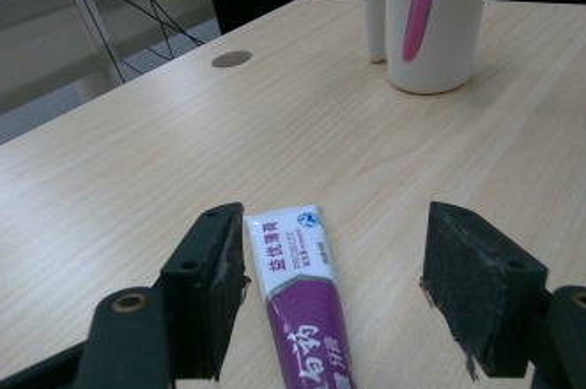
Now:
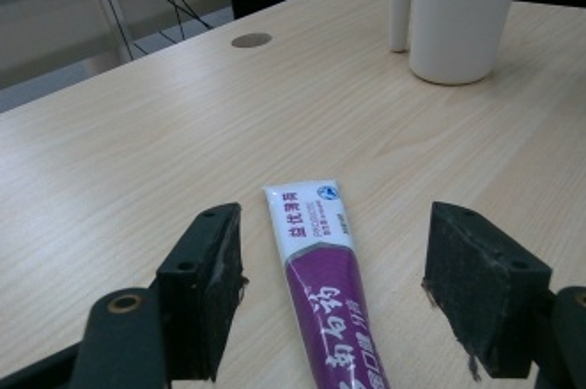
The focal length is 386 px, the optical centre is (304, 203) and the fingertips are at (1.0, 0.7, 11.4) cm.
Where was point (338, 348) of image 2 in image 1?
out of view
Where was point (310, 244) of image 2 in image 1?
[290, 278]
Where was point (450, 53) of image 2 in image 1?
[428, 62]
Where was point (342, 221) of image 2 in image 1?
[322, 250]
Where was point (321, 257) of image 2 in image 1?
[301, 291]
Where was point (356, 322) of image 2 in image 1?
[334, 362]
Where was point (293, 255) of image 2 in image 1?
[272, 291]
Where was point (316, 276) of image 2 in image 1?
[295, 313]
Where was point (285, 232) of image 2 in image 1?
[265, 266]
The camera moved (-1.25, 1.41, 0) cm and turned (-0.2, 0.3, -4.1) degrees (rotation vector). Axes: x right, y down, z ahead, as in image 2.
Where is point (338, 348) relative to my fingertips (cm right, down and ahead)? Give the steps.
In image 1: out of view, so can't triangulate
Depth ≈ 12.9 cm
Right of the camera = (x - centre x) · depth / focal length = (338 - 304) · 12.9 / 386 = 1.1 cm
Down from the camera = (y - centre y) · depth / focal length = (348 - 203) · 12.9 / 386 = 4.8 cm
Offset = (right, down, depth) - fingertips = (1.1, 4.8, 12.9) - (1.0, 0.7, 11.4) = (0.1, 4.1, 1.5) cm
Between the fingers? no
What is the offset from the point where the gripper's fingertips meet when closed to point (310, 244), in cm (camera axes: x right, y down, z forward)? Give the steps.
In image 1: (290, 278)
Lens distortion: small
With the camera's turn undone = (290, 278) rotated by (0.2, -0.3, 4.1) degrees = (283, 275)
Parallax in y = 275 - 244 = 31 px
Pixels from centre = 275 - 203 = 72 px
Depth = (focal length · move down - pixels from centre · move ahead) / parallax = (386 · 1.41 - 72 · 0) / 31 = (544.26 - 0) / 31 = 544.26 / 31 = 17.6 cm
Right of the camera = (x - centre x) · depth / focal length = (310 - 304) · 17.6 / 386 = 0.3 cm
Down from the camera = (y - centre y) · depth / focal length = (244 - 203) · 17.6 / 386 = 1.9 cm
Offset = (right, down, depth) - fingertips = (0.3, 1.9, 17.6) - (1.0, 0.7, 11.4) = (-0.7, 1.2, 6.2) cm
Between the fingers? no
